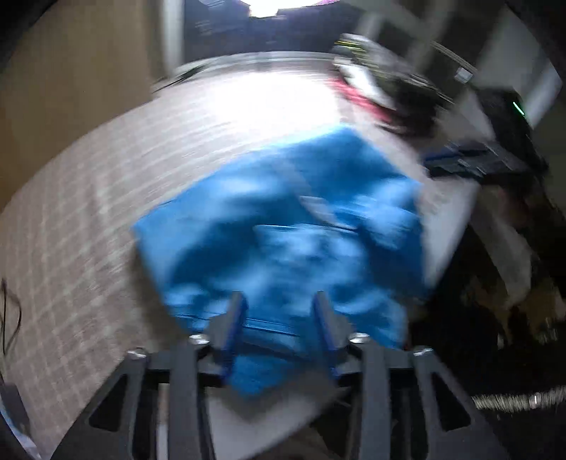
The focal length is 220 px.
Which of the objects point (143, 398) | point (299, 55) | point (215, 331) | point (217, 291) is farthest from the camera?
point (299, 55)

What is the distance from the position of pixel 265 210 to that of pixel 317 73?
1.953 feet

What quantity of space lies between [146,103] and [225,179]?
0.370 metres

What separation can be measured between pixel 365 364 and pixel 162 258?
17.1 cm

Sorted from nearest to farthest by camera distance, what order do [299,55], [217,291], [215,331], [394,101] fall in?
[215,331]
[217,291]
[394,101]
[299,55]

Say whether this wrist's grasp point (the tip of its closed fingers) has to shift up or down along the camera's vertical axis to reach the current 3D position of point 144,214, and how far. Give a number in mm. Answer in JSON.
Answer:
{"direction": "up", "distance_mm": 65}

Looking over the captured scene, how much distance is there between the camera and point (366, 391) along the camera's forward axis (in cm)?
5.1

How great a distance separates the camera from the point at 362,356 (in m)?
0.069

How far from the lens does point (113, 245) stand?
0.738 ft

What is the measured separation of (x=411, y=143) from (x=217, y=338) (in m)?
0.529

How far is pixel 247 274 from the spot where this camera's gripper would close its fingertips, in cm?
6.1

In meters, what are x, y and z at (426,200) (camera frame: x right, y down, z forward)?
(0.262, -0.067, 0.323)

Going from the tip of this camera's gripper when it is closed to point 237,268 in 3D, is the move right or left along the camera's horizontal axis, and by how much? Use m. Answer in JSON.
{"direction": "left", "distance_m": 0.037}

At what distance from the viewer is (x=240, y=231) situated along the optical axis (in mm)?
192

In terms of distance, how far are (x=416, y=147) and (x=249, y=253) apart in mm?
463

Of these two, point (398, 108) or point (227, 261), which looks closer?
point (227, 261)

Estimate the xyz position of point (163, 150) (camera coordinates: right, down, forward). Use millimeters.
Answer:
(-180, -135, 280)

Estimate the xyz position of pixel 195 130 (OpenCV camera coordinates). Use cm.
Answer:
(-13.9, -17.6, 30.7)

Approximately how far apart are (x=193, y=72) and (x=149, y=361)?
0.660 metres

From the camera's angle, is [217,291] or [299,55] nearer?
[217,291]

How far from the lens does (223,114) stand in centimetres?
33.7

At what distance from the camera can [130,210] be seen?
0.800 ft

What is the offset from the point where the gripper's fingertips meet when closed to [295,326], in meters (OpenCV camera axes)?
(0.012, 0.037, 0.037)

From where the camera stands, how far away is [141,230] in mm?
184

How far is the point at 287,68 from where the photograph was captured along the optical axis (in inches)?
20.11

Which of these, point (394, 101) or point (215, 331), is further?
point (394, 101)

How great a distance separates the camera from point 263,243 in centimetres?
19.5
